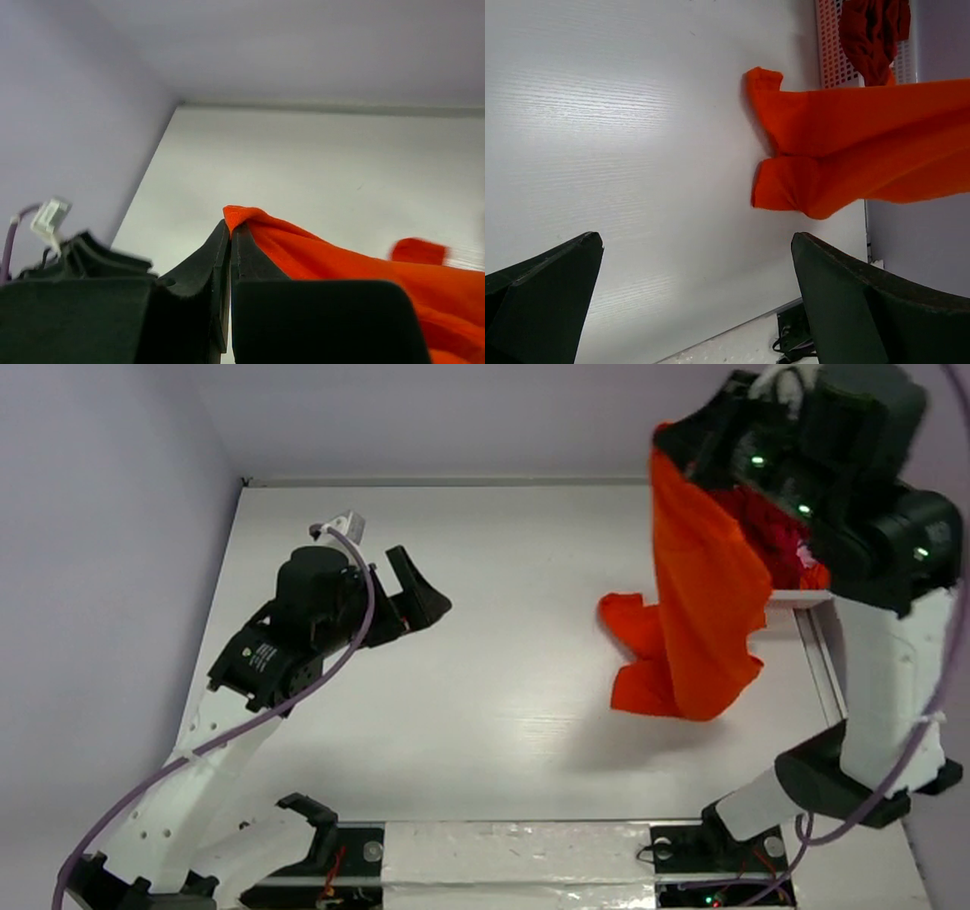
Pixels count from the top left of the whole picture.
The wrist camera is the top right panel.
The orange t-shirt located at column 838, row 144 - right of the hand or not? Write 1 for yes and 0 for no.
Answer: 1
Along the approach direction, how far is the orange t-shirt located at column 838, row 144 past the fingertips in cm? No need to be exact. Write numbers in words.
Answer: twenty-nine centimetres
